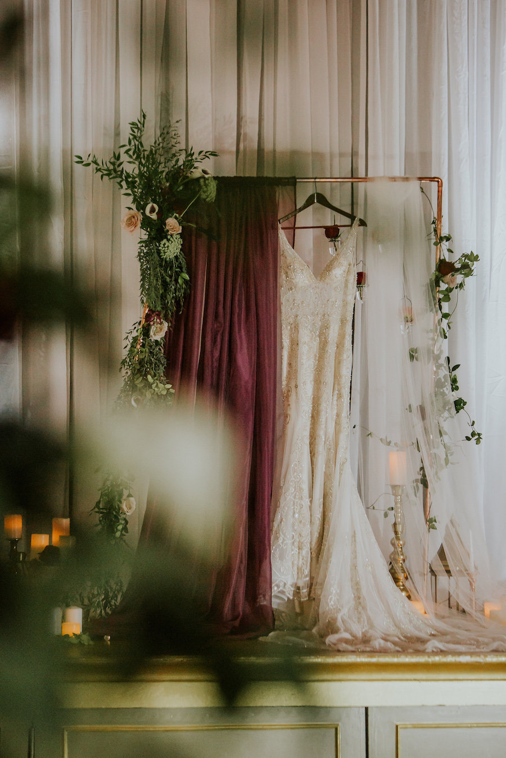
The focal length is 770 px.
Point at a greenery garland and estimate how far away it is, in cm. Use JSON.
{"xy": [158, 297], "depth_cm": 311.3}
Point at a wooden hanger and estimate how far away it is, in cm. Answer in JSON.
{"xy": [323, 202], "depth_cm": 344.9}
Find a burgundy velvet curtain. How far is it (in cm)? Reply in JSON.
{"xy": [234, 382], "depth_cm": 332.8}
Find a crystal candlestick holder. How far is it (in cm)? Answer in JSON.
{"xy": [398, 543], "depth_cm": 333.0}
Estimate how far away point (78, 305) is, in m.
1.325
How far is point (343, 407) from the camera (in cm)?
352.1
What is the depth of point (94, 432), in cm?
133.9
